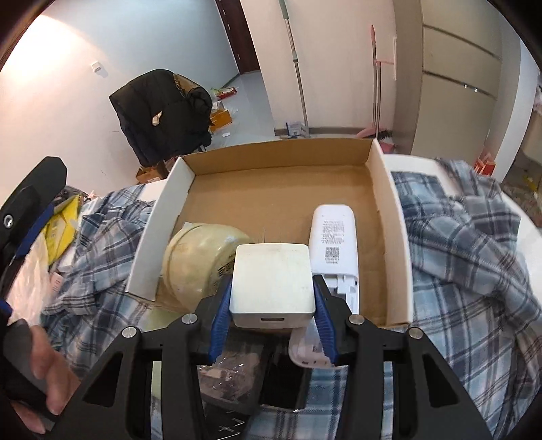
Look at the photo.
What's the actual width across the white adapter at (271, 283)? Roughly is fine.
44 mm
nearer the camera? the box at (266, 190) or the white adapter at (271, 283)
the white adapter
Estimate the real-world distance between the box at (266, 190) and the white adapter at (271, 283). Roughly is fine.
144 mm
